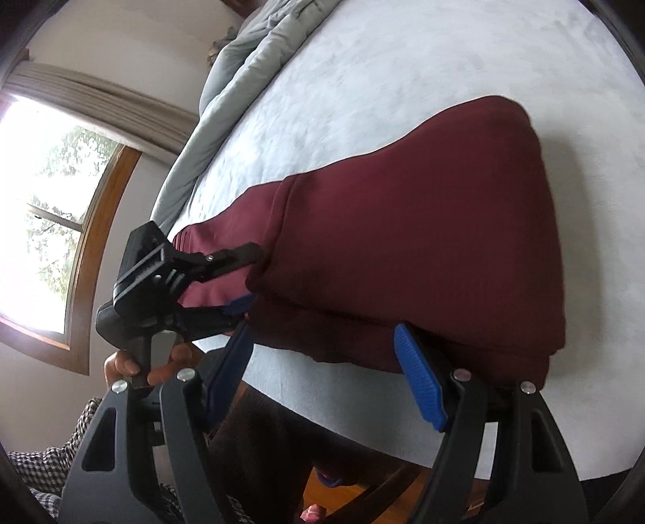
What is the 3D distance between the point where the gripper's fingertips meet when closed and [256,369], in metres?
0.205

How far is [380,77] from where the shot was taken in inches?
10.89

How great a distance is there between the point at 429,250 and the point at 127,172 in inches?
68.64

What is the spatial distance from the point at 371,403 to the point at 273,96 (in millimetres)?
723

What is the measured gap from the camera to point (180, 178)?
2.421 feet

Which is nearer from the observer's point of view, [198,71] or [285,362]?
[285,362]

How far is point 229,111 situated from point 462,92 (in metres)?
0.744

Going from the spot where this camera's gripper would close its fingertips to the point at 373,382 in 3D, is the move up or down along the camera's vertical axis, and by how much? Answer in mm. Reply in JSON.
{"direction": "down", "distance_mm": 56}

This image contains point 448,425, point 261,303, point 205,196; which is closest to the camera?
point 448,425

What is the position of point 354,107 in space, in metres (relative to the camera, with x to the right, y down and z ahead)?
(0.045, -0.225, 0.297)

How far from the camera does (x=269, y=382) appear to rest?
26.6 centimetres

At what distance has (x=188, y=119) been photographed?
117.7 centimetres

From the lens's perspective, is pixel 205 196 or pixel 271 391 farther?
pixel 205 196

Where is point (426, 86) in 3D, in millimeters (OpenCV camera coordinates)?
(120, -210, 212)

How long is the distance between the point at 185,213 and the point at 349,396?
80.3 cm

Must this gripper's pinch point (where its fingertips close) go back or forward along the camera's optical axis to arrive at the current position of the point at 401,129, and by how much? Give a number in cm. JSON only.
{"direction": "forward", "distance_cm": 9.5}

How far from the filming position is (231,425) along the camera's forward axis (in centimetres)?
30.8

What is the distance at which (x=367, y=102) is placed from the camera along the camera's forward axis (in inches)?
11.07

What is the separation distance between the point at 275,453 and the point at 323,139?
1.503 feet

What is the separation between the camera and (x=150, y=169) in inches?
47.55

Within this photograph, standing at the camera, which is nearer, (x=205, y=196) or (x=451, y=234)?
(x=451, y=234)

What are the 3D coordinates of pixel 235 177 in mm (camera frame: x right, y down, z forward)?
(-205, -212, 534)

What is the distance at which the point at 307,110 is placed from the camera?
15.48 inches

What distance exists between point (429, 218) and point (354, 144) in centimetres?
18.2

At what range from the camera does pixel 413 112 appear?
21.8cm

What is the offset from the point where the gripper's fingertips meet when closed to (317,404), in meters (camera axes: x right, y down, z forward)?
(-0.006, 0.094, 0.082)

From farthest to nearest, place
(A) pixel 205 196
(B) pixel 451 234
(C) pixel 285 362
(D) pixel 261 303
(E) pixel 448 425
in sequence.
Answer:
(A) pixel 205 196, (C) pixel 285 362, (D) pixel 261 303, (B) pixel 451 234, (E) pixel 448 425
